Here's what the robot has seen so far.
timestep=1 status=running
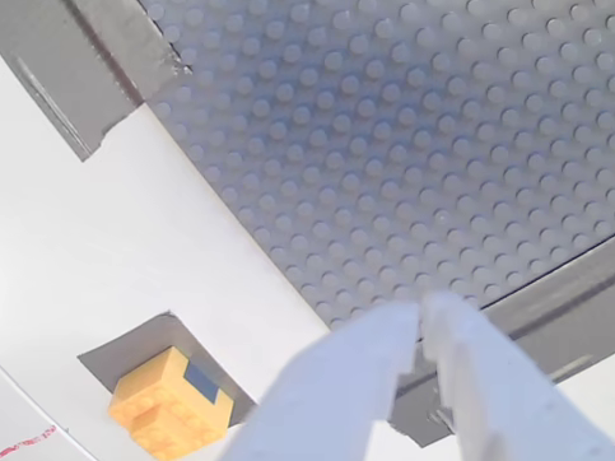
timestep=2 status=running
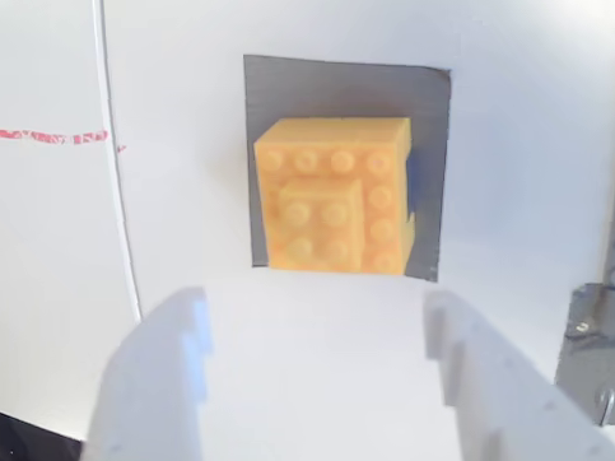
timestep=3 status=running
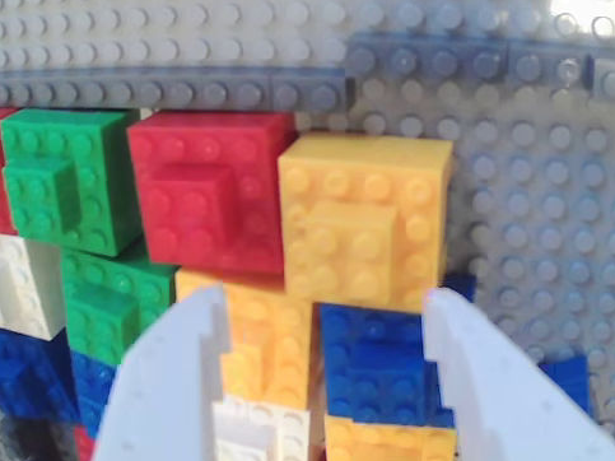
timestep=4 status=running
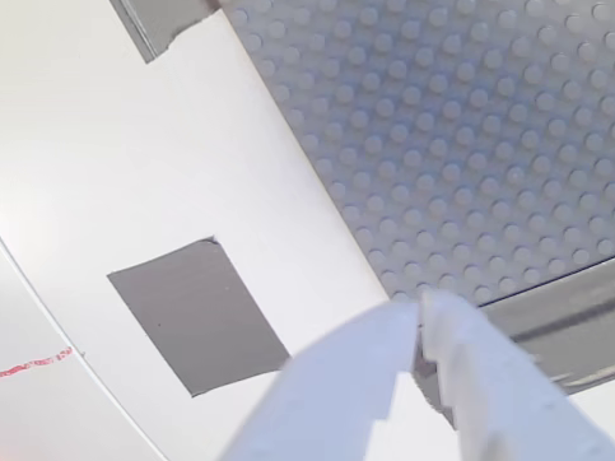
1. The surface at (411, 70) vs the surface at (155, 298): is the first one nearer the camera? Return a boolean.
True
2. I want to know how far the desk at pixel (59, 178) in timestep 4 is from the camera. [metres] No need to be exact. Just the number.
0.23
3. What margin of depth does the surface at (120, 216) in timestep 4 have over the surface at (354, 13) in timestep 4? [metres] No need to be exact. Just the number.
0.05
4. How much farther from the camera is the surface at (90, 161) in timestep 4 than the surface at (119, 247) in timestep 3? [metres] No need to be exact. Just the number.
0.06
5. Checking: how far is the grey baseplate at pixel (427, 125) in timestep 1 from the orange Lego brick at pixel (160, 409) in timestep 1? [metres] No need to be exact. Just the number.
0.13
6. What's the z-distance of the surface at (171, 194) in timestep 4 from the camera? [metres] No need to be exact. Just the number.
0.22
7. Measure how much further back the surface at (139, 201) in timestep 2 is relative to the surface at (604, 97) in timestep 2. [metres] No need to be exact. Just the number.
0.05
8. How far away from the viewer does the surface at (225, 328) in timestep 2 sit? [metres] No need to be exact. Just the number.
0.20
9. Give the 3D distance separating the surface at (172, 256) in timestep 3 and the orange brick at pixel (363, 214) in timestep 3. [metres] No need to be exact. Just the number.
0.05
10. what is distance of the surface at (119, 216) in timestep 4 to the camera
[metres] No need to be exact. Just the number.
0.23
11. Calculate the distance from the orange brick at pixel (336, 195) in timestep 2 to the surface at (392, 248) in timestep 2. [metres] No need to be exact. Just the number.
0.02
